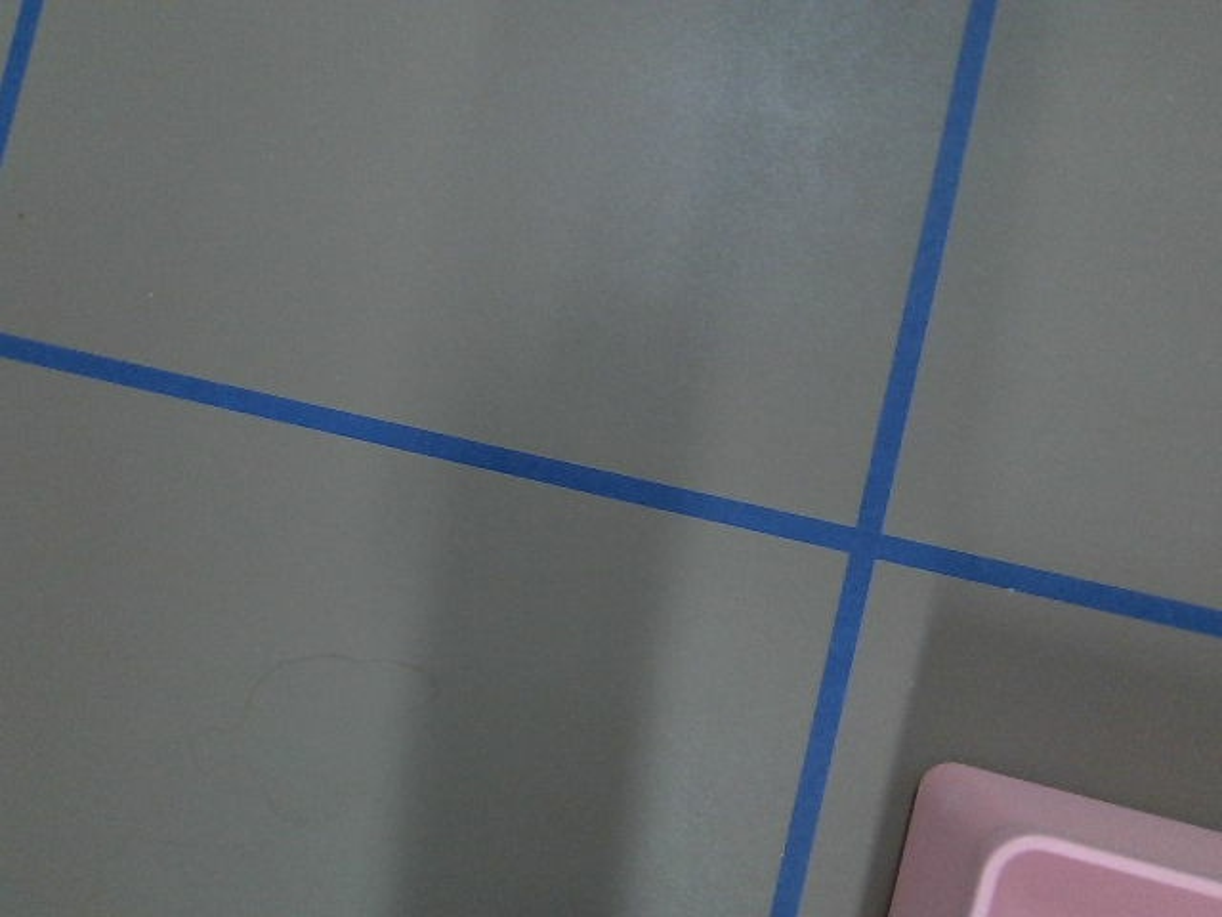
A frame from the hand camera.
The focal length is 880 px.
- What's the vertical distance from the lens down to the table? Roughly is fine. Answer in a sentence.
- It's 0.35 m up.
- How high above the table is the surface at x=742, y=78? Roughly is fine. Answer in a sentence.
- Its height is 0.00 m.
